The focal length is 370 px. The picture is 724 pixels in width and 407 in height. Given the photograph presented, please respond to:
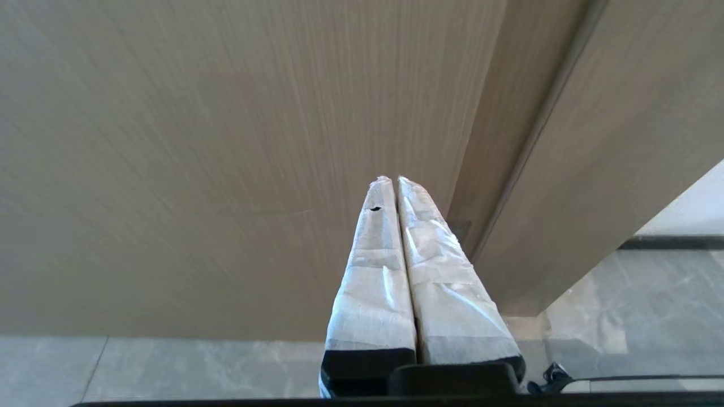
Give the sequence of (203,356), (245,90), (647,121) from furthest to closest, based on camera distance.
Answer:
(203,356) > (647,121) > (245,90)

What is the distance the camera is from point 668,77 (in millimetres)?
266

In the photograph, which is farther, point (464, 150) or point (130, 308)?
point (130, 308)

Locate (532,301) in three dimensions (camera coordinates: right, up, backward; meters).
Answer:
(0.307, -0.165, -0.657)

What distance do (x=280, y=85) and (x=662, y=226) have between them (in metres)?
0.886

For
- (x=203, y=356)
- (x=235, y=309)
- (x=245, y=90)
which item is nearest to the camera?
(x=245, y=90)

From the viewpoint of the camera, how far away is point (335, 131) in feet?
0.793

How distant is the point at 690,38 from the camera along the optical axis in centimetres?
24.1

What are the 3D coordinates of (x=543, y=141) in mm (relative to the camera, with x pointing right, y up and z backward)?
(160, 61, -321)

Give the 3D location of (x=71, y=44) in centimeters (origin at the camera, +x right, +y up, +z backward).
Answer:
(-15.4, 8.8, -19.5)

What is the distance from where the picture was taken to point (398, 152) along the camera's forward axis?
0.257 metres

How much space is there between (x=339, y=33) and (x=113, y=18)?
112 mm

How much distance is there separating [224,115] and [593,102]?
0.899 feet

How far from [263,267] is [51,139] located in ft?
0.748

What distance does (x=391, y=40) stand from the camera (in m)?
0.188

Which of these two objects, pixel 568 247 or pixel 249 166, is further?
pixel 568 247

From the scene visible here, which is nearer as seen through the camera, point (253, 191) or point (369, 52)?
point (369, 52)

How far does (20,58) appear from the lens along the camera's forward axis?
0.665 feet

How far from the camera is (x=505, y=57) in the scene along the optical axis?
10.61 inches

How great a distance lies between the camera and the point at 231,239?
1.221ft

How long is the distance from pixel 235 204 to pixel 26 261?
312mm

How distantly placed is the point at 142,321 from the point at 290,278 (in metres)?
0.349

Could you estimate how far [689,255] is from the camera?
79.1cm
